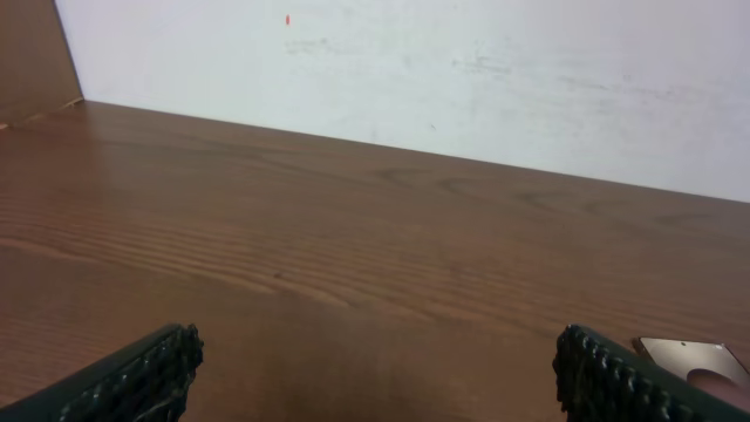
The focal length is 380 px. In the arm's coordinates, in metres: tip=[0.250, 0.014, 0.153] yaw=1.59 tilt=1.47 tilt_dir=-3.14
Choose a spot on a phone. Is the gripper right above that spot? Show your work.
Phone: at (701, 362)
Going straight down, the gripper lands: below the picture
Gap right in the picture: about 0.281 m
Gap up in the picture: about 0.129 m
Picture right, in the arm's axes = (cos(yaw), sin(yaw)) = (cos(1.59), sin(1.59)) = (-0.019, 1.000)
Picture up, in the arm's axes = (-sin(yaw), cos(yaw)) = (-1.000, -0.019)
Move = gap right * picture right + gap up * picture up = 0.281 * (-0.019, 1.000) + 0.129 * (-1.000, -0.019) = (-0.134, 0.279) m
New position = tip + move = (0.250, 0.014) + (-0.134, 0.279) = (0.116, 0.293) m
Distance to move = sqrt((-0.134)^2 + 0.279^2) = 0.310 m
Lined up (within 0.02 m)? 0.310 >= 0.02, so no
